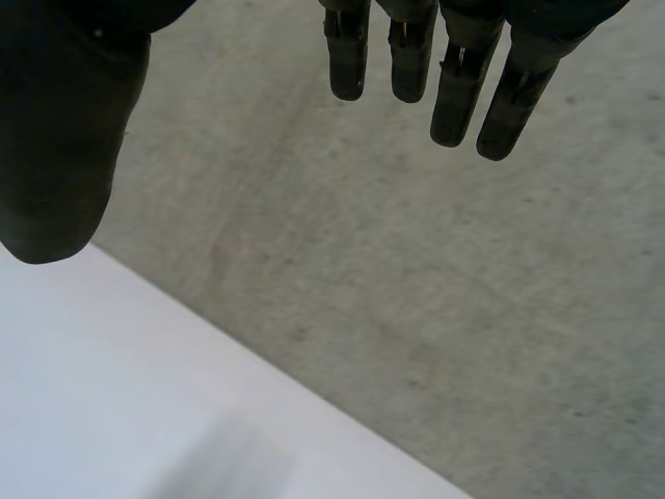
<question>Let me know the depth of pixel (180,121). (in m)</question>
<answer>About 0.686 meters.</answer>
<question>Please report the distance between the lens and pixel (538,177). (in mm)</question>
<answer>604 millimeters or so.</answer>
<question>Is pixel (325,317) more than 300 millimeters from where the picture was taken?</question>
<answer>yes</answer>
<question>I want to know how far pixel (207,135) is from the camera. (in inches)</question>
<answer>The camera is 26.8 inches from pixel (207,135).</answer>
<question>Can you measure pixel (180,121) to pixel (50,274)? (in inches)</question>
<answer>That's roughly 12.2 inches.</answer>
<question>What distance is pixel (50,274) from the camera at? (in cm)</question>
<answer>It's about 57.8 centimeters away.</answer>
